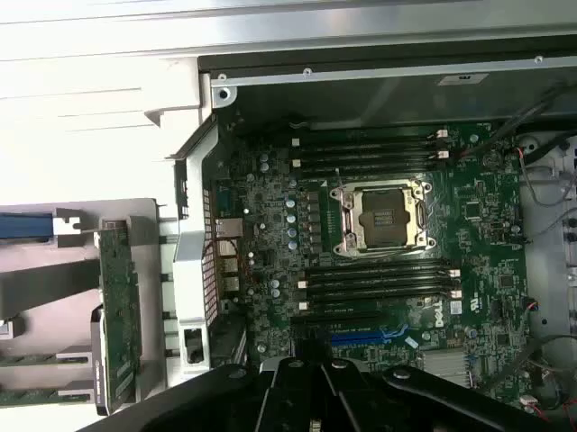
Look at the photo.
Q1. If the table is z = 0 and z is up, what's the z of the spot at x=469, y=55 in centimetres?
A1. 13.8 cm

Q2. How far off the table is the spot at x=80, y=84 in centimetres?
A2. 0.0 cm

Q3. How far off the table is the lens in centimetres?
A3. 36.9 cm

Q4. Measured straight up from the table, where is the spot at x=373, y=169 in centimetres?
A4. 1.5 cm

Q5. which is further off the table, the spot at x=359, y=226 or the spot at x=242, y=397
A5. the spot at x=242, y=397

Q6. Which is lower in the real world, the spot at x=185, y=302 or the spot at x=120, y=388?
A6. the spot at x=120, y=388

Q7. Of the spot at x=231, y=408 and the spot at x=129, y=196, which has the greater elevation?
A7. the spot at x=231, y=408

